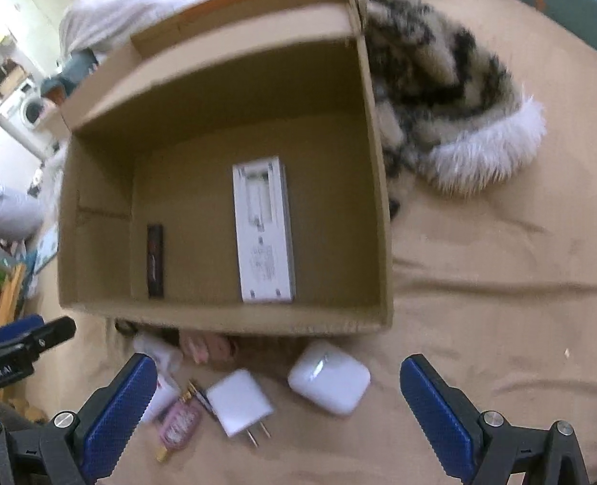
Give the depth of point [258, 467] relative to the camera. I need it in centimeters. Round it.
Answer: It's 18 cm away.
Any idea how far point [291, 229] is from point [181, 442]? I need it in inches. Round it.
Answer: 8 in or so.
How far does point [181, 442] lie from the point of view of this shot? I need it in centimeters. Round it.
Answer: Estimated at 19 cm.
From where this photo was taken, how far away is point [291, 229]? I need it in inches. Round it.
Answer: Somewhere near 10 in.
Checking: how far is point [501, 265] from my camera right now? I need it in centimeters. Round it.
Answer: 21 cm from the camera.
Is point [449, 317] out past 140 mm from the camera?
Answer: Yep.
